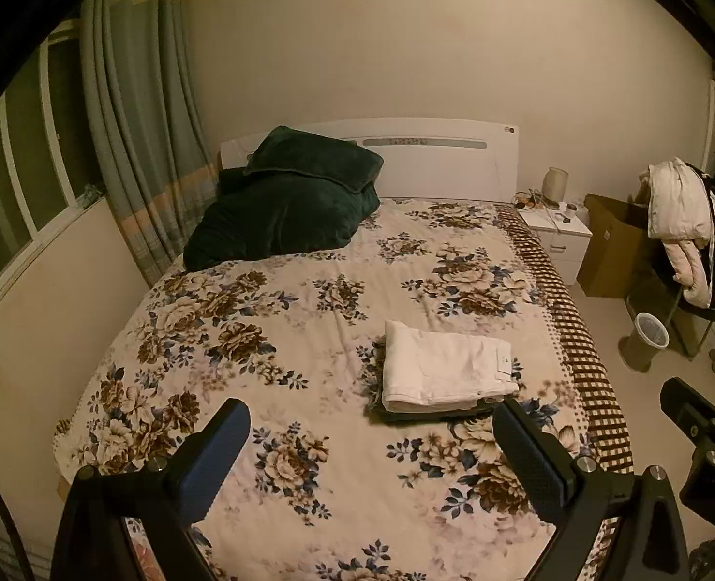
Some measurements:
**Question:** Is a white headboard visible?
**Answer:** yes

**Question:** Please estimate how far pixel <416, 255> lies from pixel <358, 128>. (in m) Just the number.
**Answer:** 0.87

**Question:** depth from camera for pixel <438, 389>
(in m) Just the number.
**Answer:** 0.56

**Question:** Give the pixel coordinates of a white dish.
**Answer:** not in this picture

